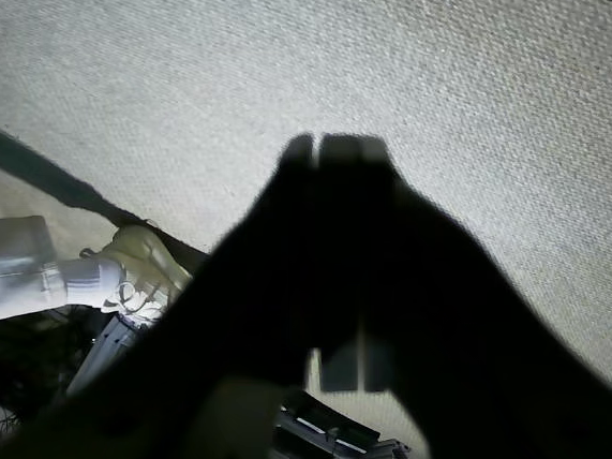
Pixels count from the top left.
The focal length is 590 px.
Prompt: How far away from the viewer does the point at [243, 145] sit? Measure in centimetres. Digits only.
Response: 84.5

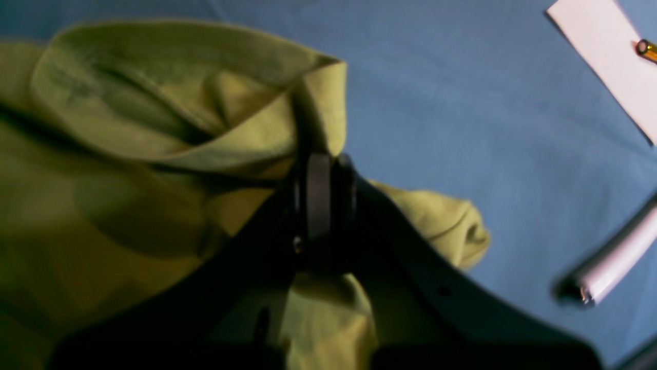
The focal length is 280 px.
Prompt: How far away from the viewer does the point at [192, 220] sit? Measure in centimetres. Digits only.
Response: 14.4

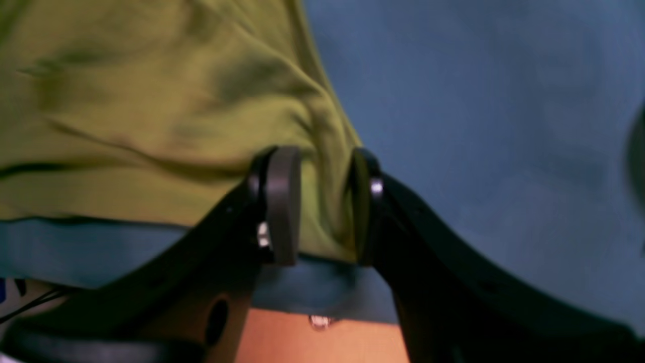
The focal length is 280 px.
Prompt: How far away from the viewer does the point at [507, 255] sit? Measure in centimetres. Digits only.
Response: 11.9

